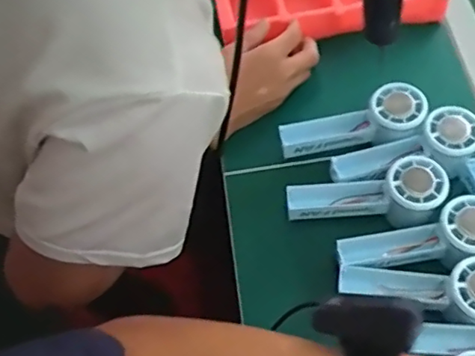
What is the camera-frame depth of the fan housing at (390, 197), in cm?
53.4
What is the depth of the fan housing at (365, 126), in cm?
57.6
